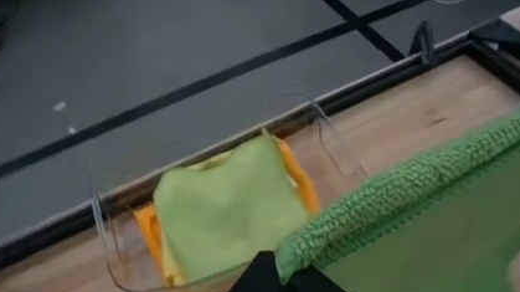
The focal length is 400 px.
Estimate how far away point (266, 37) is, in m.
1.930
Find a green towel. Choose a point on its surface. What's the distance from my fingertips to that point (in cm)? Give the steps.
Where the fingertips would meet: pixel (281, 277), depth ≈ 11.0 cm
Green towel: pixel (231, 209), depth ≈ 44.5 cm
Ahead = object depth - fingertip depth = 44.5 - 11.0 = 33.5 cm
Right of the fingertips ≈ -2.4 cm
Down from the fingertips ≈ -1.6 cm
Straight-line distance = √(ahead² + right² + down²) = √(33.5² + (-2.4)² + (-1.6)²) = 33.6 cm
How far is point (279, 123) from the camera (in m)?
0.542
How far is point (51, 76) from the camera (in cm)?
189.0
